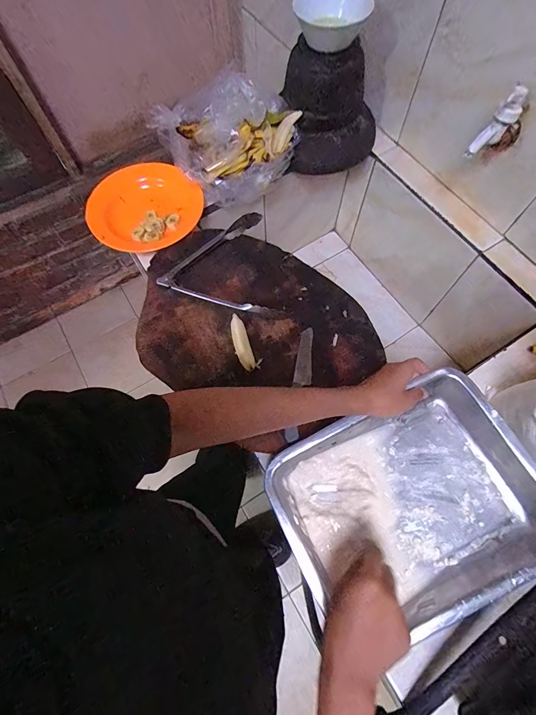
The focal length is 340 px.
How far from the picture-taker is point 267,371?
51.8 centimetres

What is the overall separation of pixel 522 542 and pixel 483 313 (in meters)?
0.452

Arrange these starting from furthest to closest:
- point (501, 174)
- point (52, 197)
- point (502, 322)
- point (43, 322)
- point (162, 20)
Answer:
point (43, 322), point (52, 197), point (162, 20), point (502, 322), point (501, 174)

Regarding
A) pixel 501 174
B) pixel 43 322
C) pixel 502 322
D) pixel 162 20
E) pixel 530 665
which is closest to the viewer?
pixel 530 665

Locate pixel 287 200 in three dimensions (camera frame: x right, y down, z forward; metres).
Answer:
(0.043, -0.347, 0.761)

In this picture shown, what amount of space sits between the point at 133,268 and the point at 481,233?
1267 millimetres

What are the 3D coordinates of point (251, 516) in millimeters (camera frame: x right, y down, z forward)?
(-56, 536, 1155)

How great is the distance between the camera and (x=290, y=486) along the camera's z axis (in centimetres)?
47.0

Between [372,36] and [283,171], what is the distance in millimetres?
288

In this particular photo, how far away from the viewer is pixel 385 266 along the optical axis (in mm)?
849

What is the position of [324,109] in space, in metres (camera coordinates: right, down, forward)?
(0.103, -0.454, 0.628)

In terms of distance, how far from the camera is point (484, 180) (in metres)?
0.608

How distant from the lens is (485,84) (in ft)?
1.778

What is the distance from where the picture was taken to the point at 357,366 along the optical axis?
51.8 centimetres

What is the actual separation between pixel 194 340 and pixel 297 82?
1.663 ft

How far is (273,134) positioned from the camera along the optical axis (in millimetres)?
636

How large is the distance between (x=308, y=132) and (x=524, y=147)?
35.4 cm

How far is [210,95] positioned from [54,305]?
111.3 cm

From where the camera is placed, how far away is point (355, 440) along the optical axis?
18.70 inches

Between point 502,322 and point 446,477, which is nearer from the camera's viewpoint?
point 446,477

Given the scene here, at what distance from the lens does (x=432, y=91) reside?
2.038 feet

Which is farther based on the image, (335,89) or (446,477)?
(335,89)
